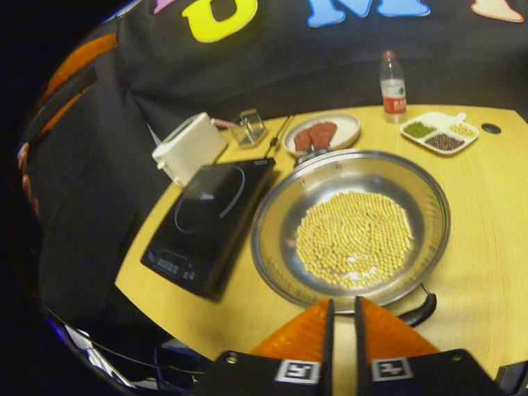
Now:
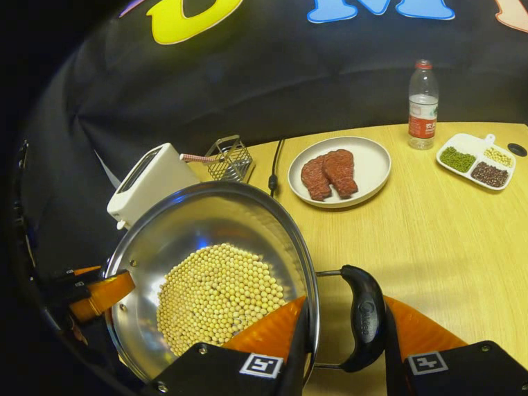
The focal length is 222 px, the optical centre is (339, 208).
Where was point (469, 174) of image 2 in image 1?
[423, 140]
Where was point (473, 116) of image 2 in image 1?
[456, 100]
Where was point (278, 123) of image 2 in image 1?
[290, 103]
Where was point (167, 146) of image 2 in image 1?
[203, 115]
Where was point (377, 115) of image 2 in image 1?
[368, 98]
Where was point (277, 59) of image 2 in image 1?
[287, 54]
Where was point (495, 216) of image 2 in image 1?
[435, 174]
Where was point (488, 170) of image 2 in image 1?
[444, 140]
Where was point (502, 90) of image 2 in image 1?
[484, 76]
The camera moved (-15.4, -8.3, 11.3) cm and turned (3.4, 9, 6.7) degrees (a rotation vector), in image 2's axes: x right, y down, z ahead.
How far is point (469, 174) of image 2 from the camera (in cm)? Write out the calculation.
Match in image 1: (423, 140)
Lens distortion: too large to triangulate
Estimated depth: about 36.7 cm
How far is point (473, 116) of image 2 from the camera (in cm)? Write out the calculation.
Match in image 1: (456, 100)
Lens distortion: too large to triangulate
Estimated depth: about 50.0 cm
